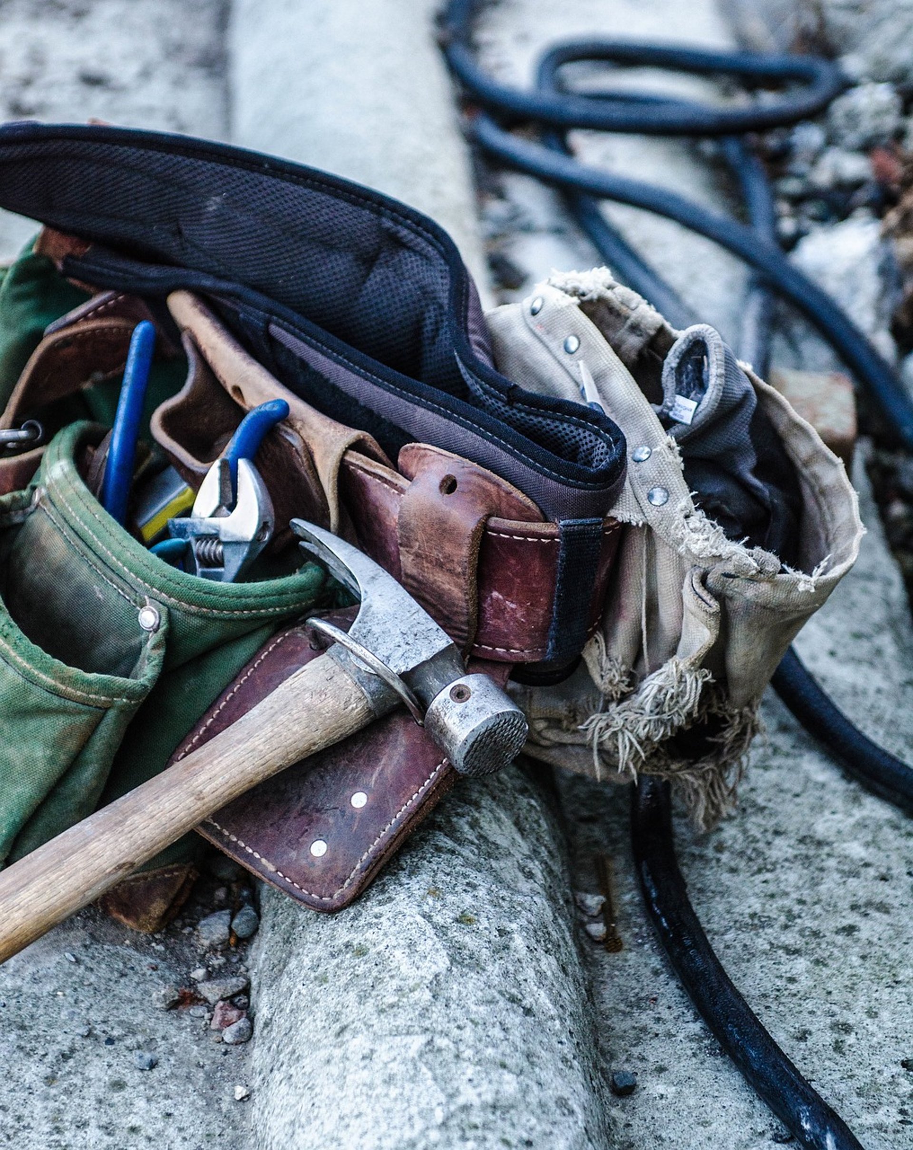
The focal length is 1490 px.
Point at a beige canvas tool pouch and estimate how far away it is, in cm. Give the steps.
Location: (672, 558)
Endpoints: (603, 268), (713, 820)
Size in pixels = √((713 − 603)² + (820 − 268)²) = 563 px
Physical size ≈ 23.8 cm
Depth = focal length × physical size ÷ size in pixels = 1490 × 23.8 ÷ 563 = 63.0 cm
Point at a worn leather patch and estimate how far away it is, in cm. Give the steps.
Location: (323, 789)
Endpoints: (270, 642), (360, 892)
Size in pixels = √((360 − 270)² + (892 − 642)²) = 266 px
Physical size ≈ 10.7 cm
Depth = focal length × physical size ÷ size in pixels = 1490 × 10.7 ÷ 266 = 59.9 cm
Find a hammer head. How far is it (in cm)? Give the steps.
Location: (422, 661)
Endpoints: (298, 519), (507, 763)
Size in pixels = √((507 − 298)² + (763 − 519)²) = 321 px
Physical size ≈ 12.7 cm
Depth = focal length × physical size ÷ size in pixels = 1490 × 12.7 ÷ 321 = 59.0 cm
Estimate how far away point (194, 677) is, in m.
0.620
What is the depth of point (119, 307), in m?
0.734
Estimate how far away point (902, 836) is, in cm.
70.2
